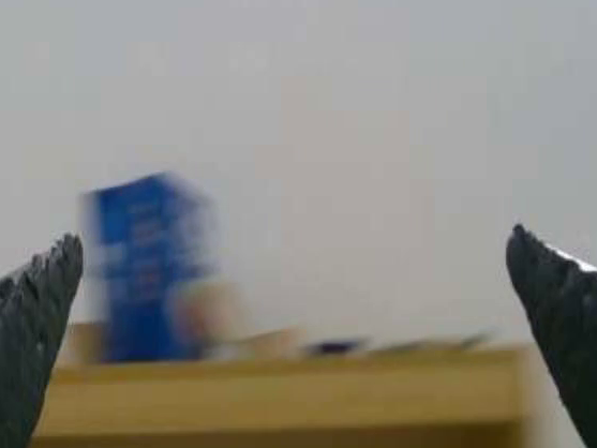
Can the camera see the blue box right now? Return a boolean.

True

